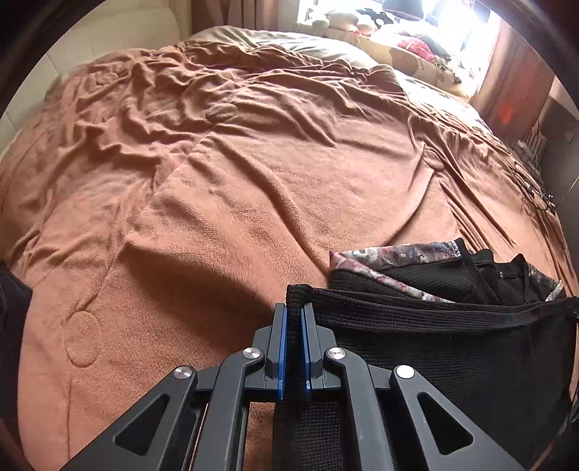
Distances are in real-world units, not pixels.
Q: What's the spatial distance between the point at (204, 256) and the point at (360, 204)?
A: 0.172 meters.
Q: What's the spatial distance between the point at (307, 232) and the point at (255, 84)?
A: 0.401 meters.
Q: What's the spatial distance between the point at (428, 162) and the point at (352, 264)?
A: 0.300 meters.
Q: Which is at a greater distance from the camera, the point at (428, 162) or the point at (307, 232)?
A: The point at (428, 162).
